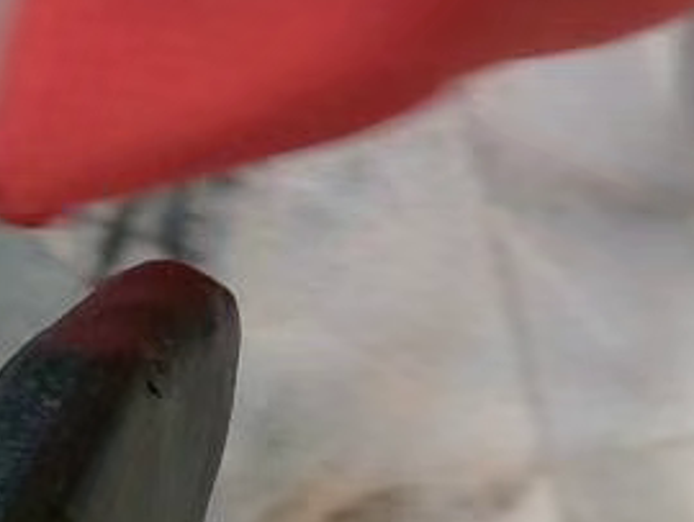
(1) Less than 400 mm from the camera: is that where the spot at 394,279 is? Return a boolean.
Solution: False
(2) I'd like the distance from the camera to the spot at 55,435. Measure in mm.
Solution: 69 mm
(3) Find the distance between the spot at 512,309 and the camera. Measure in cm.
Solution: 67.5 cm
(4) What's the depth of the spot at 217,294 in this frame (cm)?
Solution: 9.9 cm
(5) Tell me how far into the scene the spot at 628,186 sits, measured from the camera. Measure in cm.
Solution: 63.9 cm
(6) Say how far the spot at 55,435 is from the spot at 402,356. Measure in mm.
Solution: 647 mm
